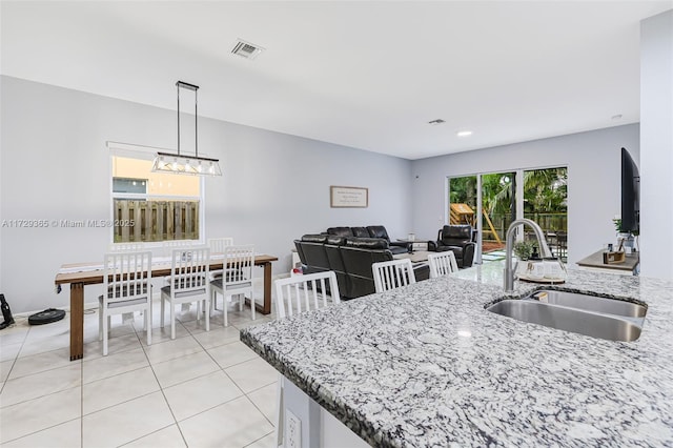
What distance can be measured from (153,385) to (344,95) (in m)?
3.53

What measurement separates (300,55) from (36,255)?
376 cm

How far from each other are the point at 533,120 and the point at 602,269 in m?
2.97

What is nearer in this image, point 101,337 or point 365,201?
point 101,337

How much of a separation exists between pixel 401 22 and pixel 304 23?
76 centimetres

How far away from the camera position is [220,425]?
1852 millimetres

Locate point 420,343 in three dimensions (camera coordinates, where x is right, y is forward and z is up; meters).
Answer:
(0.24, 0.89, -0.34)

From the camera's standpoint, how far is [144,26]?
2.53m

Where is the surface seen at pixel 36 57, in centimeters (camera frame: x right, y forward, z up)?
(-288, 300, 160)

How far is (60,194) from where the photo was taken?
3760 mm

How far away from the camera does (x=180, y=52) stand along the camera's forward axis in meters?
2.90

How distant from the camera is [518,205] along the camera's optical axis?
6.61 metres

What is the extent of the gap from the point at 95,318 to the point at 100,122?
7.95 feet

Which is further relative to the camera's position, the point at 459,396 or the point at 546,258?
the point at 546,258

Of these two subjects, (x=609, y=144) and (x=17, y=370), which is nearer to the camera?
(x=17, y=370)

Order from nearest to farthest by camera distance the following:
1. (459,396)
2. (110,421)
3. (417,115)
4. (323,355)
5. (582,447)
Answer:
(582,447) → (459,396) → (323,355) → (110,421) → (417,115)

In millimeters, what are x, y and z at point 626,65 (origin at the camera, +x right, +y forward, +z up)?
(2936, 3176, 1604)

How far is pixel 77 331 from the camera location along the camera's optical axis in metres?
2.63

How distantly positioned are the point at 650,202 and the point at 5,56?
570cm

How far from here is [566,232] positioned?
19.4 ft

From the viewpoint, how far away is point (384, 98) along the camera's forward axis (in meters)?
4.04

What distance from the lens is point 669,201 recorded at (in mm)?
2229

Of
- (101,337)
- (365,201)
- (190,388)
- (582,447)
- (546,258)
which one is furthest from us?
(365,201)
